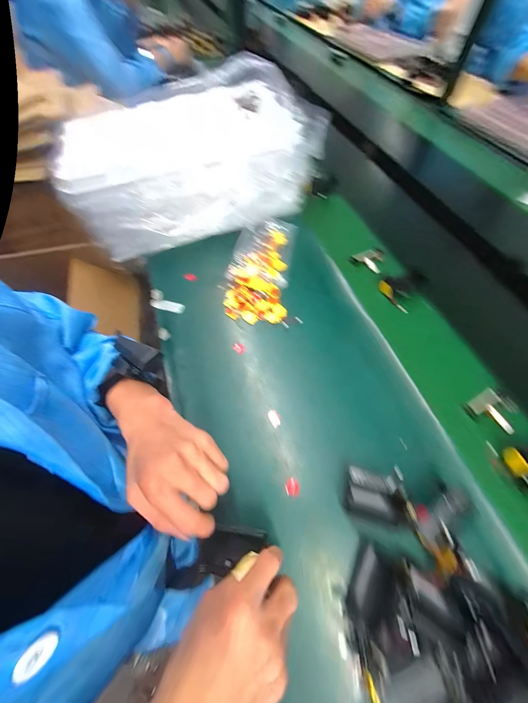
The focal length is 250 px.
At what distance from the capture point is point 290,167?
0.49 m

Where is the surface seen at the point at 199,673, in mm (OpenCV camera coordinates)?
(-44, 222, 173)

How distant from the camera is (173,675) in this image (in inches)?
6.98

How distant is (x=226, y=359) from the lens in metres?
0.46

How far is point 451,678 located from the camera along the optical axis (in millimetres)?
222

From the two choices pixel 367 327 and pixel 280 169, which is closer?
pixel 367 327

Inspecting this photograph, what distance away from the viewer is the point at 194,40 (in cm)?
124.1

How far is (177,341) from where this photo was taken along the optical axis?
0.45 meters

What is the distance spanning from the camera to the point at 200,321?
1.559ft

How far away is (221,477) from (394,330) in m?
0.42

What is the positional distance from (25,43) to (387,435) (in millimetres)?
1690

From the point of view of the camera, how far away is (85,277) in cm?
55.4

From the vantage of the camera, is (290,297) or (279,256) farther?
(279,256)

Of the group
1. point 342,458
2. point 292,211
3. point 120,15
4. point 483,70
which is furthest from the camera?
point 120,15

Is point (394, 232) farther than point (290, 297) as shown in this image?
Yes

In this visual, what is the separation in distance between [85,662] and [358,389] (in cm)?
43.4

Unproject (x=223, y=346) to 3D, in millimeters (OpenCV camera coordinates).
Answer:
(-76, -10, 469)

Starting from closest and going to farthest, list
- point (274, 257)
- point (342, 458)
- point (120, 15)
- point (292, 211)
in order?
point (342, 458) < point (274, 257) < point (292, 211) < point (120, 15)

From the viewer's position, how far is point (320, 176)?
0.65 m

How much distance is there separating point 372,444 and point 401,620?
7.76 inches

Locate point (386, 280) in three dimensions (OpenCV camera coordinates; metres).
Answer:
(0.225, -0.131, 0.461)

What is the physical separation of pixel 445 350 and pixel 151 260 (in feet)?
1.99

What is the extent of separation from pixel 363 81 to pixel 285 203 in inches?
39.69
